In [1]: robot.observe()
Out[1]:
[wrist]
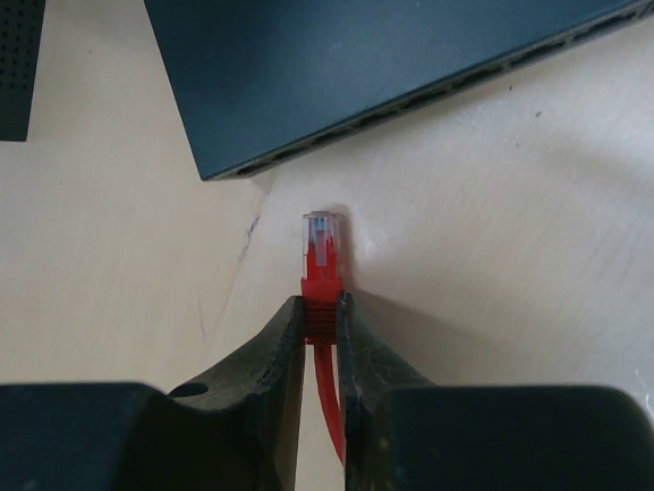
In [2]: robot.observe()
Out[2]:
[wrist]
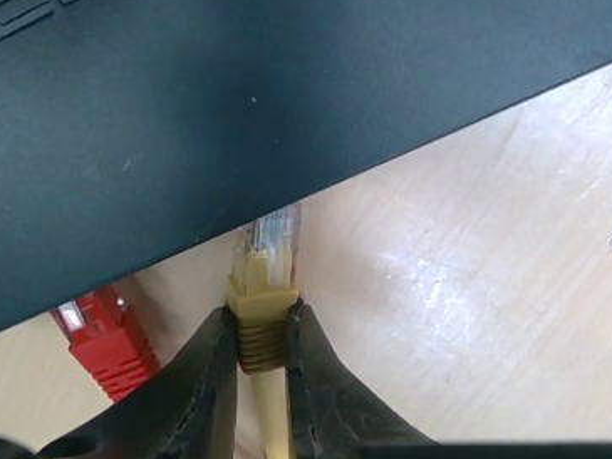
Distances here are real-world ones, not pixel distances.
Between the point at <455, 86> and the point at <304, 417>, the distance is 6 cm.
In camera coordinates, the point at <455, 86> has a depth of 10 cm.
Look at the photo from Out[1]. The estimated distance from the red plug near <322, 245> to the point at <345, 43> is 6 cm.
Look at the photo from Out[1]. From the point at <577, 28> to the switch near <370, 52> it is 5 cm.
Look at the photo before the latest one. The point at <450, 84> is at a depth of 12 cm.
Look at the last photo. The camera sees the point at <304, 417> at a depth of 9 cm.
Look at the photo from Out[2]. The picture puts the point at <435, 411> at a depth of 16 cm.
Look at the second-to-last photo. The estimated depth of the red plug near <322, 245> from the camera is 14 cm.
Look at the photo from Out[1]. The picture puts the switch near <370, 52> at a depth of 11 cm.
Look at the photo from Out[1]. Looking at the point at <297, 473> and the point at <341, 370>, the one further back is the point at <297, 473>.
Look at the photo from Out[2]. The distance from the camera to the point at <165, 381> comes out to 10 cm.
